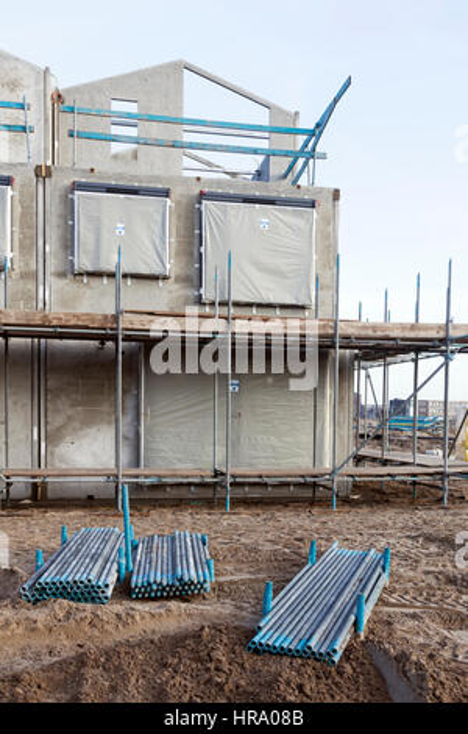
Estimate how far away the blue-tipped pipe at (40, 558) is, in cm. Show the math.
Opposite edges: (37, 548), (37, 570)
Actual size ≈ 23.1 cm
Size in pixels = 570 - 548 = 22 px
Focal length ≈ 540 px
Distance from the camera = focal length · actual size / size in pixels = 540 · 23.1 / 22 = 567.0 cm
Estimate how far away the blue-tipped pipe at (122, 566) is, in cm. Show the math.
Opposite edges: (122, 545), (121, 582)
Actual size ≈ 38.9 cm
Size in pixels = √((122 - 121)² + (582 - 545)²) = 37 px
Distance from the camera = focal length · actual size / size in pixels = 540 · 38.9 / 37 = 567.7 cm
